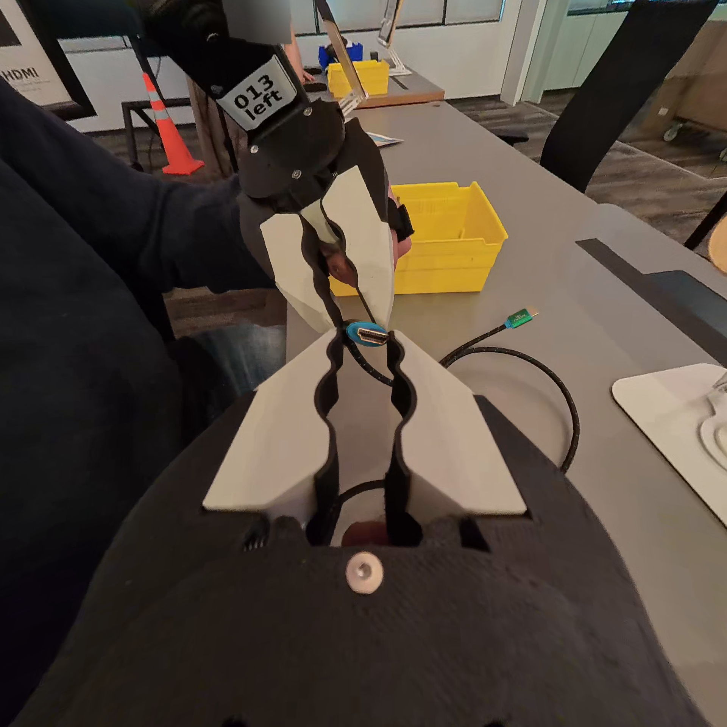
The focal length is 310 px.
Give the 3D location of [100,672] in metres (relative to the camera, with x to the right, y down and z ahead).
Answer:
(-0.034, 0.040, 0.040)

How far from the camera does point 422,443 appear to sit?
0.255ft

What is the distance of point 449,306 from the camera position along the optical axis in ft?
1.647

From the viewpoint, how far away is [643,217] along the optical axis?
6.654ft

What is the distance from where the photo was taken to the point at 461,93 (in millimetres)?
4201

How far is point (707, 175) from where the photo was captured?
2.395m

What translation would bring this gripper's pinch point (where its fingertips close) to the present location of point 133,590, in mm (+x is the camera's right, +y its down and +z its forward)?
(-38, 52, -102)

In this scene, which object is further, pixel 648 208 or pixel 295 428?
pixel 648 208

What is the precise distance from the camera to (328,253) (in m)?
0.222

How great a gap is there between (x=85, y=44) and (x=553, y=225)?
5277 mm

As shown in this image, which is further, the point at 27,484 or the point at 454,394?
the point at 27,484

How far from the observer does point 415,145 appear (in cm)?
106.9

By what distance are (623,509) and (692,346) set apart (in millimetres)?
292

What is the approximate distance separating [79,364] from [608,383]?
0.566 metres

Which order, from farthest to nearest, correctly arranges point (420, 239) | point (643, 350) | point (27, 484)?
point (420, 239), point (643, 350), point (27, 484)

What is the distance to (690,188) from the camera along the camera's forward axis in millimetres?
2267

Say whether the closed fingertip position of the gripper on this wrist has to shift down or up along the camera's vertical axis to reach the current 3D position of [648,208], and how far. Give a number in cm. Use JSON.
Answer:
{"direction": "up", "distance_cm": 105.3}

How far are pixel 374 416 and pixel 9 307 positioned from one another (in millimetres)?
329

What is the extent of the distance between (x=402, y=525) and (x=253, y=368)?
0.974 ft

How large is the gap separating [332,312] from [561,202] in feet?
2.736

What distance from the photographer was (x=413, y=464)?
0.072m

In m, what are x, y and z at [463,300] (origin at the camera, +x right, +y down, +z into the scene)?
(0.167, -0.106, 0.511)

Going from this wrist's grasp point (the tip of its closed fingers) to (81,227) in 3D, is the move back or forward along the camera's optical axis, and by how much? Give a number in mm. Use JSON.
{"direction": "forward", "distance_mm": 152}

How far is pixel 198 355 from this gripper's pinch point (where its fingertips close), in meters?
0.375

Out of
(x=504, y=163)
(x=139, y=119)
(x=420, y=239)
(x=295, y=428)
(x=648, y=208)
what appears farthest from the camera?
(x=139, y=119)

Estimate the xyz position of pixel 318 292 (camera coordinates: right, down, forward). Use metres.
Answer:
(-0.024, -0.038, 0.163)

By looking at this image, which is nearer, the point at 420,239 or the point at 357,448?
the point at 357,448
